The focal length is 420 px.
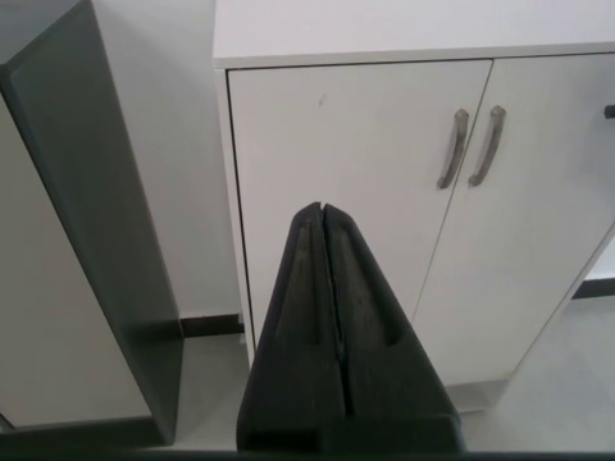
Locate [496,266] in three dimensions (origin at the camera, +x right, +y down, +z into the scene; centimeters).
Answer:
(30.6, 5.9, 68.6)

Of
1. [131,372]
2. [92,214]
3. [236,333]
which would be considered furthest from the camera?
[236,333]

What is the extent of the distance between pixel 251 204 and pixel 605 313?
1171 millimetres

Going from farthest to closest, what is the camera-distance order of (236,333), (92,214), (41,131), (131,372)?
1. (236,333)
2. (131,372)
3. (92,214)
4. (41,131)

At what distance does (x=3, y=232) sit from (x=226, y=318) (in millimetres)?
660

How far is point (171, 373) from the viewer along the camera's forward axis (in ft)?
3.063

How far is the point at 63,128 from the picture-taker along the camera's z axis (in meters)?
0.488

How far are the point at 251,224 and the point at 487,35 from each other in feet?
1.143

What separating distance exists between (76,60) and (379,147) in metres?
0.413

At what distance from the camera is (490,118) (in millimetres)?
499

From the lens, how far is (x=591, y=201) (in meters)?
0.621

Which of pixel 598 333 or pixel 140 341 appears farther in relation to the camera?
pixel 598 333

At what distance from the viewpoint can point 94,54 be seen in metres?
0.594

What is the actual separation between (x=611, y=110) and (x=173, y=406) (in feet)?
3.166

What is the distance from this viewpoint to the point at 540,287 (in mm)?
744

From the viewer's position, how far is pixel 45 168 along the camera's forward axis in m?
0.446

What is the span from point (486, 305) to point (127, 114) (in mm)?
719

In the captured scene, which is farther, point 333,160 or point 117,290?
point 117,290

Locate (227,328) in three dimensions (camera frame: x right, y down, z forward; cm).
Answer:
(-21.7, 26.5, 110.8)

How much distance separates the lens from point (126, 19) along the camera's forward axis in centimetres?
62.2

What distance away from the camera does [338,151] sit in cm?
48.8

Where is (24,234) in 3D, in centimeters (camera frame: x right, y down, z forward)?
(-34.9, 0.5, 49.3)
